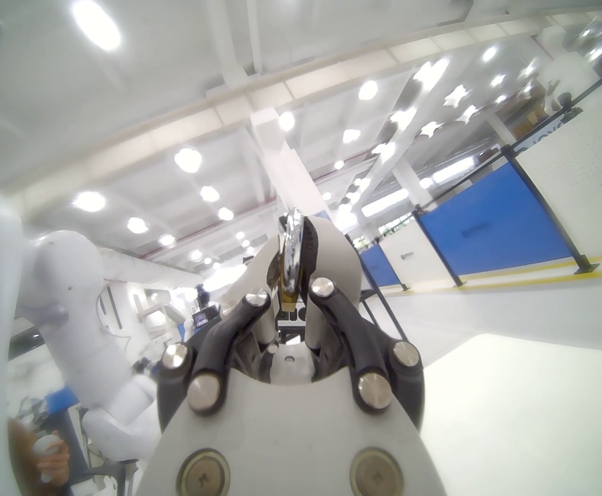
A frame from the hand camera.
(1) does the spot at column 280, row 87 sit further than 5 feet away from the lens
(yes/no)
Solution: yes
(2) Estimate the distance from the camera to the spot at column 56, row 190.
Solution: 8.5 feet
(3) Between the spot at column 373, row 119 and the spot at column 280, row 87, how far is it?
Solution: 7.3 feet
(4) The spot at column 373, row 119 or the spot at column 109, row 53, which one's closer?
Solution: the spot at column 109, row 53
